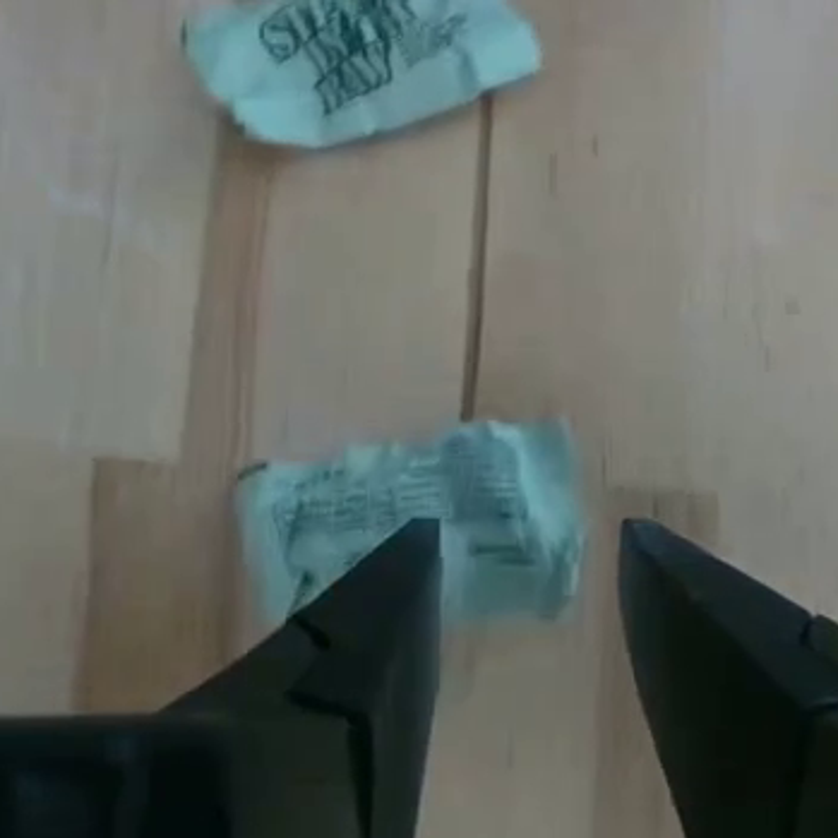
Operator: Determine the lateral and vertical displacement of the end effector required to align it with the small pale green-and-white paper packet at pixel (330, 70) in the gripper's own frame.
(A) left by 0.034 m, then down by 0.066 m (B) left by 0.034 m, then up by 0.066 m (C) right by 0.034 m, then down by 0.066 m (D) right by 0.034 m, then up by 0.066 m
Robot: B
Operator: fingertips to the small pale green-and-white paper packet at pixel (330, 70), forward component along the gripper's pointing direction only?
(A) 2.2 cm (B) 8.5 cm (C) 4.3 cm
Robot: C
